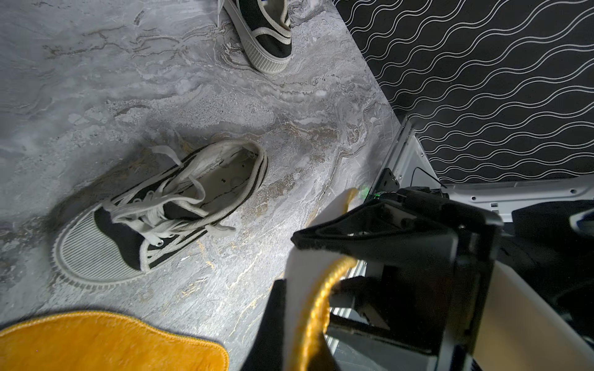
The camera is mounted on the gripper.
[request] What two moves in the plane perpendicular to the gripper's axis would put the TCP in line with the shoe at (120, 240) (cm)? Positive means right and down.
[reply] (-17, 6)
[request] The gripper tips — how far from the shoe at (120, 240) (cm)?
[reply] 21
